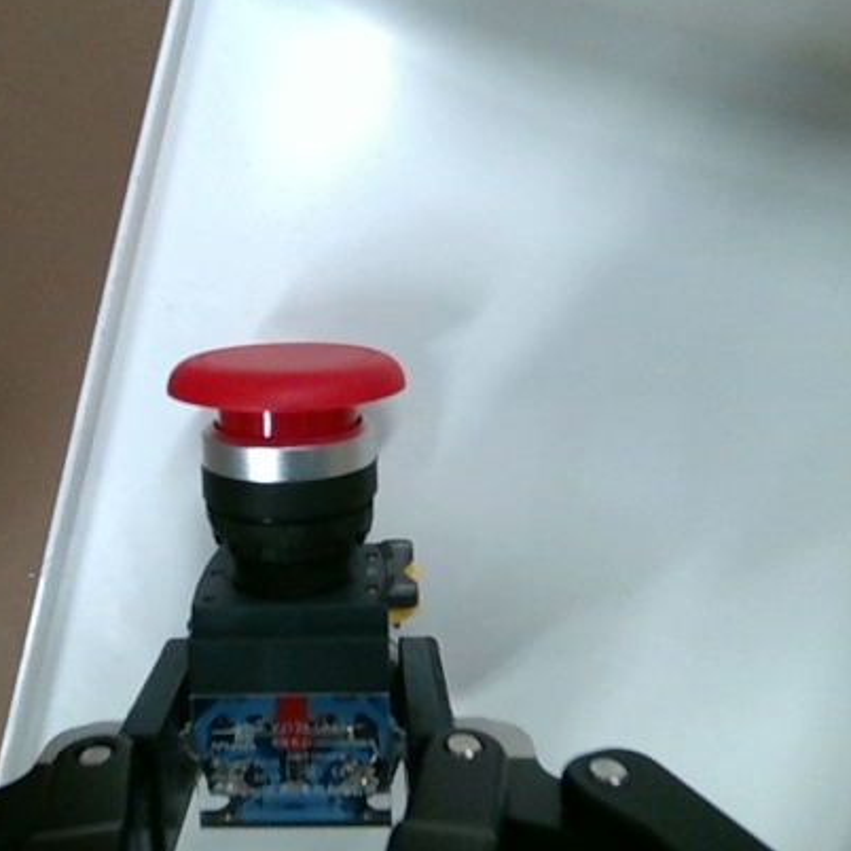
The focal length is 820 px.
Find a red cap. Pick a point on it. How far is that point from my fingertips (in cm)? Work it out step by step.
Where the fingertips would meet: pixel (298, 680), depth ≈ 16.4 cm
Red cap: pixel (278, 394), depth ≈ 13.3 cm
Ahead = object depth - fingertip depth = 13.3 - 16.4 = -3.1 cm
Right of the fingertips ≈ -0.1 cm
Down from the fingertips ≈ -5.8 cm
Straight-line distance = √(ahead² + right² + down²) = √((-3.1)² + (-0.1)² + (-5.8)²) = 6.6 cm
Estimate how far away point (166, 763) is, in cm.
12.9
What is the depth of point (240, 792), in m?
0.137
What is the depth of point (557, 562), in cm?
23.6
